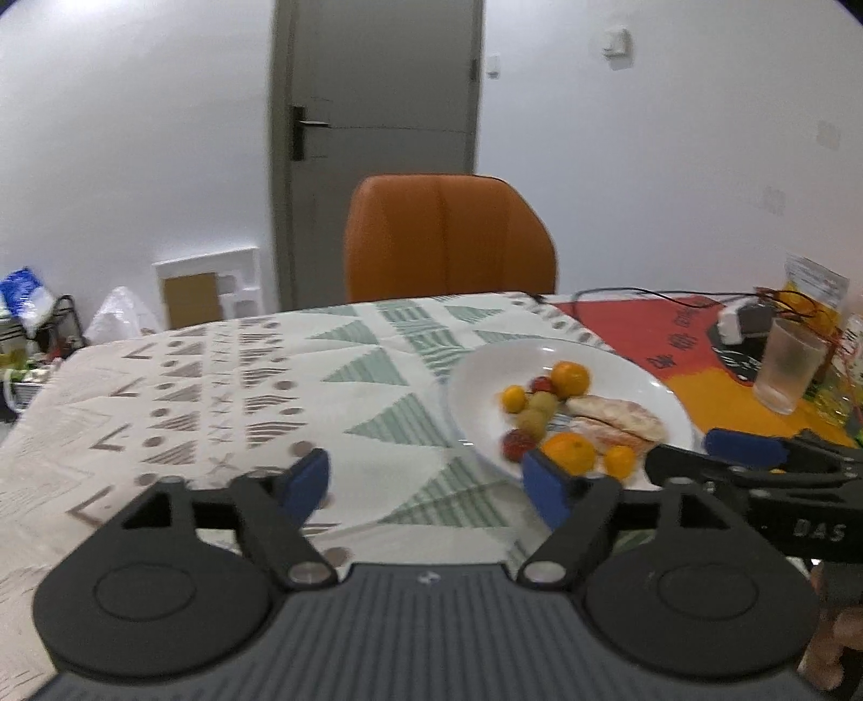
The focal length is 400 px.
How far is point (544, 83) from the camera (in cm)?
108.9
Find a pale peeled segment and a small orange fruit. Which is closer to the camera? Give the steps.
Pale peeled segment: pixel (630, 417), depth ≈ 29.4 cm
Small orange fruit: pixel (570, 378), depth ≈ 33.3 cm
Depths: 29.4 < 33.3
Answer: pale peeled segment
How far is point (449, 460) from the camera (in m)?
0.287
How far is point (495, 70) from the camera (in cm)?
131.7
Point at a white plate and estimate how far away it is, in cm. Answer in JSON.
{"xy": [484, 373], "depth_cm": 34.3}
